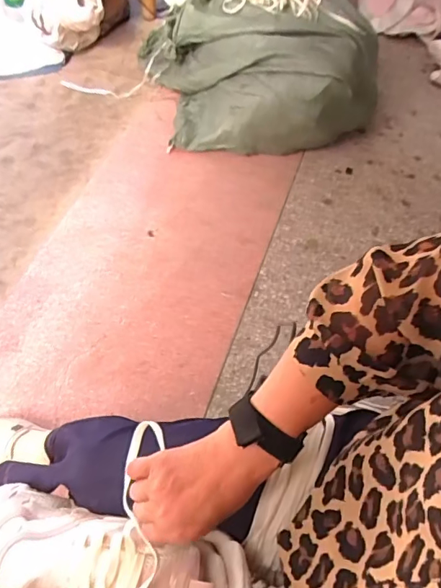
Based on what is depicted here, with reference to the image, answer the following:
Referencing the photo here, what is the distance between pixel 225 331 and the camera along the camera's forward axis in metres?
1.041

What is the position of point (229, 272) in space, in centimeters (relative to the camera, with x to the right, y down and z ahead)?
(2.2, -5.2, 113.1)

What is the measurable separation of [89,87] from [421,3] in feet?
4.262

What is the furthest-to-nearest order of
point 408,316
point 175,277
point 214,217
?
1. point 214,217
2. point 175,277
3. point 408,316

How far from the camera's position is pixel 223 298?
43.00 inches

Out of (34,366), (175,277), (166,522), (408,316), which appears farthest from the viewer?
(175,277)

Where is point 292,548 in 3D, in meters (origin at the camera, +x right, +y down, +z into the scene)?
(0.061, 0.214, 0.390)

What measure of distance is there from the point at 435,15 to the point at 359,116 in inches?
34.67

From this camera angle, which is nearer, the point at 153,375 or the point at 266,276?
the point at 153,375

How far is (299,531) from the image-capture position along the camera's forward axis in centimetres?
39.4

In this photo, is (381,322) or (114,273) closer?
(381,322)

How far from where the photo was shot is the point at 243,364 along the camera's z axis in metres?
1.007

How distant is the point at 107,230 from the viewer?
116.8cm

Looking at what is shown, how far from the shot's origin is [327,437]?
445 millimetres

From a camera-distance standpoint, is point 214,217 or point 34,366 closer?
point 34,366

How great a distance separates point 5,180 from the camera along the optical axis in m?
1.283

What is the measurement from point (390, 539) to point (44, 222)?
110.6cm

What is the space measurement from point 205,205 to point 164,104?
0.427 meters

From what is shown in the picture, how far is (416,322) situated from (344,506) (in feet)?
0.536

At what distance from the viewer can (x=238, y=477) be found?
37.0 centimetres

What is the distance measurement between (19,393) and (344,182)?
39.24 inches

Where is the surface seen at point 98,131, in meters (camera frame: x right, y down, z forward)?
(-0.355, -0.471, 1.392)

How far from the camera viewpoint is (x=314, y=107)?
1209 millimetres
